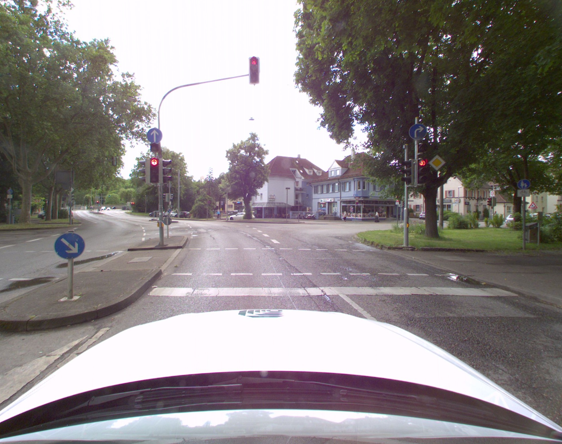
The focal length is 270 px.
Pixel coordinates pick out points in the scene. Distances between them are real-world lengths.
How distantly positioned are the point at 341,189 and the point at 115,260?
43783 millimetres

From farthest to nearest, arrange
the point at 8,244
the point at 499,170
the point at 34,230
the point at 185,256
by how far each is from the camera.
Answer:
the point at 499,170 > the point at 34,230 > the point at 8,244 > the point at 185,256

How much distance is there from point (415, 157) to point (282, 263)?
10.4m

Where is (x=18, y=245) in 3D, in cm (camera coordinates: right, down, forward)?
(-1210, 109, 1143)

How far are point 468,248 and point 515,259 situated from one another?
6.25 feet

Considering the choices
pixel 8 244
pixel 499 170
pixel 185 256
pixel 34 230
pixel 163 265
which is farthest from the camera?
pixel 499 170

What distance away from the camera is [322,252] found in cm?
963

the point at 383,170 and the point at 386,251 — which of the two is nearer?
the point at 386,251

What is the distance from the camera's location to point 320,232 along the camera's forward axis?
19277 millimetres

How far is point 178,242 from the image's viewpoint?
11088 mm

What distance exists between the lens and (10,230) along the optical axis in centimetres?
1818

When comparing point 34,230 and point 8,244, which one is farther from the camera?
point 34,230

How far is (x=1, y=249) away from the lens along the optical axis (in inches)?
398

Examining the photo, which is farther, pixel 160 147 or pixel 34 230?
pixel 34 230

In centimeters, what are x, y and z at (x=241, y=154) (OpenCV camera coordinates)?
(-501, -830, 3282)

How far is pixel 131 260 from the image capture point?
7.64 m

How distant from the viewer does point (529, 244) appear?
13273 millimetres

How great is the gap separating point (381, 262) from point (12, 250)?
1393cm

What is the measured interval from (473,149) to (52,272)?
733 inches

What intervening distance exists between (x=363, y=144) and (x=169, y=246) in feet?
41.9

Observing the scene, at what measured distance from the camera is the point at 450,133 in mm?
11280

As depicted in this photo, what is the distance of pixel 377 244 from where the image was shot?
11930mm

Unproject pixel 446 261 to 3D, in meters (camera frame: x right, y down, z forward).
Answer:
(4.87, 1.14, 8.58)
